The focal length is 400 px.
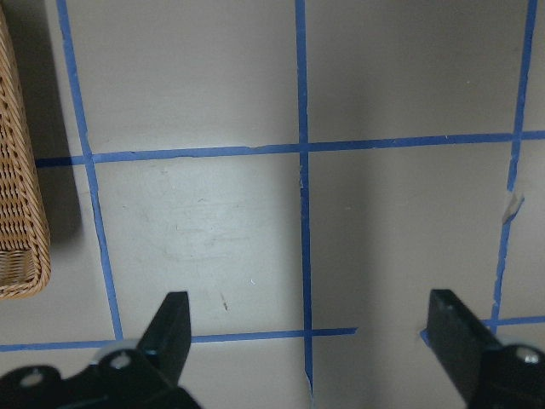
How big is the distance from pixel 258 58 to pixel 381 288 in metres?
0.30

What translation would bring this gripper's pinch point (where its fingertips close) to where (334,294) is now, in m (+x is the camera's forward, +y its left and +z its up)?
(0.323, -0.055, -0.072)

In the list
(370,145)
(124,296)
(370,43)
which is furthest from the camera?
(124,296)

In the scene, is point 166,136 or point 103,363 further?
point 166,136

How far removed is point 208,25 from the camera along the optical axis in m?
0.39

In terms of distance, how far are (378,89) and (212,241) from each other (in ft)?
0.81

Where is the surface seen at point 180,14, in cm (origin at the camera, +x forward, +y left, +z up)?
(39.1, 9.8, 18.6)

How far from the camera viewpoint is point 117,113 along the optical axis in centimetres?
41.4

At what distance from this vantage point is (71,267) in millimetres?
461

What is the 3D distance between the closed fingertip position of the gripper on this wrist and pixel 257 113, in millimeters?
294

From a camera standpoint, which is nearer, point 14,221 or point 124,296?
point 14,221

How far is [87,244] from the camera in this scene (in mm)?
454

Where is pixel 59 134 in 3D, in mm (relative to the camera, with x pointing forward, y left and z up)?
(418, 232, 72)

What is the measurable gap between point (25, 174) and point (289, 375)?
379 millimetres

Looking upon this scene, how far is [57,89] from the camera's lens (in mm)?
406

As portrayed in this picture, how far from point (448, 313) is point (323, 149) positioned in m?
0.32

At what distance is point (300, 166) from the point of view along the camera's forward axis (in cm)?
43.7

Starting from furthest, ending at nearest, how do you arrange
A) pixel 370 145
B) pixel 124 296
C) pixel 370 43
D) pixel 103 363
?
pixel 124 296, pixel 370 145, pixel 370 43, pixel 103 363

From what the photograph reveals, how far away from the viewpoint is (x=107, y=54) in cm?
39.8

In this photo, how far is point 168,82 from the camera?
408 millimetres

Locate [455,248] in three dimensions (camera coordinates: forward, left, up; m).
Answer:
(0.471, -0.208, -0.054)

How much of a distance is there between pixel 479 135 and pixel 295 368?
13.98 inches

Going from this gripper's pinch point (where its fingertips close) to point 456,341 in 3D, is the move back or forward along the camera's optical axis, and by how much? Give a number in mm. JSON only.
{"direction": "back", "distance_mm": 38}

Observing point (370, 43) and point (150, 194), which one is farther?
point (150, 194)

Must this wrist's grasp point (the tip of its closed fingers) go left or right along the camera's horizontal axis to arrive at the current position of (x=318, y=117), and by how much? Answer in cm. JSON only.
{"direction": "right", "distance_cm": 3.0}

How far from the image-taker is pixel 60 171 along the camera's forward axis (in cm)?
42.9

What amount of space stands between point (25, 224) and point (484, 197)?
1.683 ft
